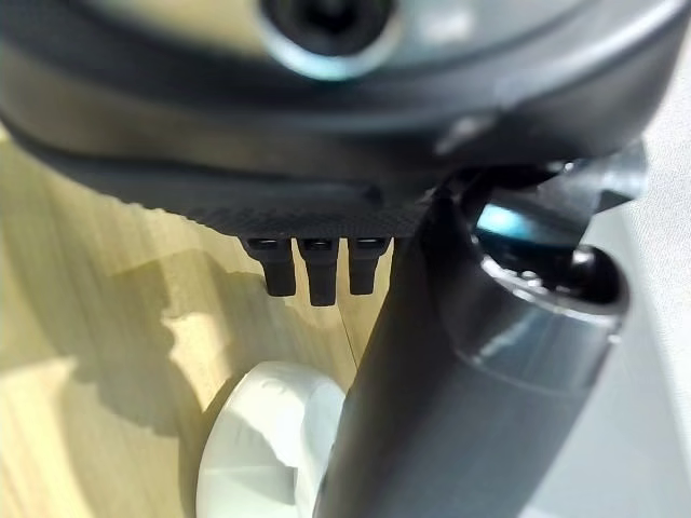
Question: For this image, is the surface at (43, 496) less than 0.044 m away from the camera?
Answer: No

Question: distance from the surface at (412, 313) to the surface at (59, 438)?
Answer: 0.122 m

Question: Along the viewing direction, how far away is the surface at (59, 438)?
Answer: 0.103 m

